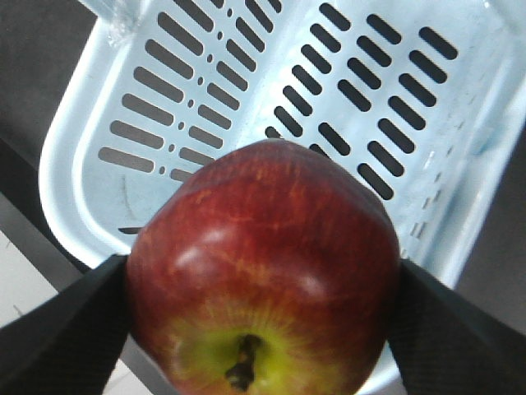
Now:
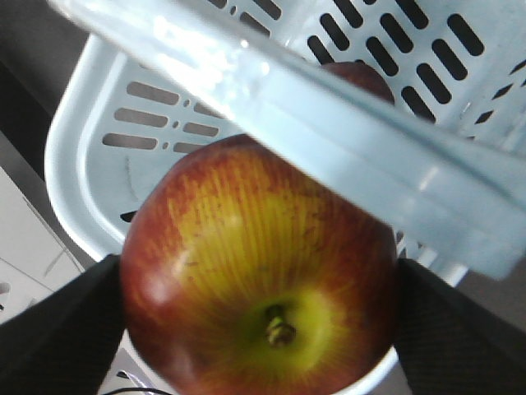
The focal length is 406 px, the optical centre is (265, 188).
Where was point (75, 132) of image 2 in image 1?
[70, 144]
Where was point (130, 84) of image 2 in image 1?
[125, 96]
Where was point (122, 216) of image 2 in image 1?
[120, 229]
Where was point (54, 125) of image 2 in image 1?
[49, 138]
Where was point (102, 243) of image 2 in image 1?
[99, 254]
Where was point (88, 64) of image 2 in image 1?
[84, 75]
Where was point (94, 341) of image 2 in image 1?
on the gripper
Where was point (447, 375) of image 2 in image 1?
on the gripper
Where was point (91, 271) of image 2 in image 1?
on the gripper
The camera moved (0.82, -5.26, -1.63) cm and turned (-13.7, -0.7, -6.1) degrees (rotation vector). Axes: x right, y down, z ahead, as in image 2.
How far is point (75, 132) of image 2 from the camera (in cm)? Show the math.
Match in image 1: (70, 144)
Lens distortion: small
Without the rotation = (70, 144) rotated by (13.7, 0.7, 6.1) degrees = (75, 20)
Disparity in y = 20 − 132 = -112 px
Pixels from centre = 20 − 188 = -168 px
Depth = (focal length × move down − pixels from centre × move ahead) ÷ disparity = (406 × (-5.26) − (-168) × (-1.63)) ÷ (-112) = (-2135.56 − 273.84) ÷ (-112) = -2409.4 ÷ (-112) = 21.5 cm
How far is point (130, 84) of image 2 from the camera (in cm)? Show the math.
Match in image 1: (125, 96)
Lens distortion: small
Without the rotation = (125, 96) rotated by (13.7, 0.7, 6.1) degrees = (135, -29)
Disparity in y = -29 − 84 = -113 px
Pixels from centre = -29 − 188 = -217 px
Depth = (focal length × move down − pixels from centre × move ahead) ÷ disparity = (406 × (-5.26) − (-217) × (-1.63)) ÷ (-113) = (-2135.56 − 353.71) ÷ (-113) = -2489.27 ÷ (-113) = 22.0 cm
